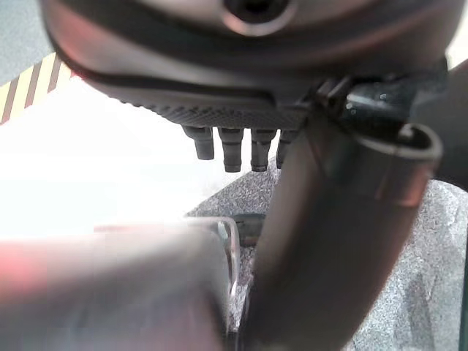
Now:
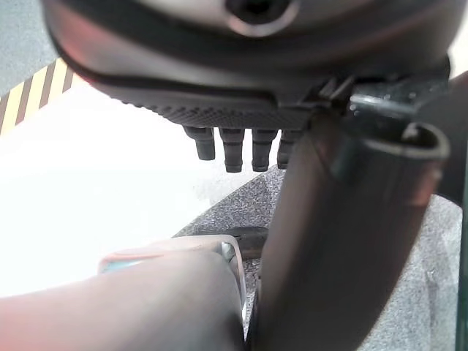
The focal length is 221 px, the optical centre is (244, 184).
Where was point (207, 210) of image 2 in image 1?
[210, 196]
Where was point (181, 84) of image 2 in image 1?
on the gripper
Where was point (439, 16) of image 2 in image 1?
on the gripper
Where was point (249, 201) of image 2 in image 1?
[253, 188]
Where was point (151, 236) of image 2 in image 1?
[154, 220]
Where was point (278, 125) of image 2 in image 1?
on the gripper
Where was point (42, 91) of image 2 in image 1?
[51, 74]
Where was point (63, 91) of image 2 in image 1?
[72, 75]
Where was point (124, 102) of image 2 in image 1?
on the gripper
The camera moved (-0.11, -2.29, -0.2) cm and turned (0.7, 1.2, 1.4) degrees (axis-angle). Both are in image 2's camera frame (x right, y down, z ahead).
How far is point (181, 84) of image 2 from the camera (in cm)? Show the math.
Same point in image 1: it moves with the camera, so can't triangulate
Estimated depth ≈ 5.9 cm
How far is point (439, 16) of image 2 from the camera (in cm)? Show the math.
Same point in image 1: it moves with the camera, so can't triangulate
Estimated depth ≈ 4.7 cm
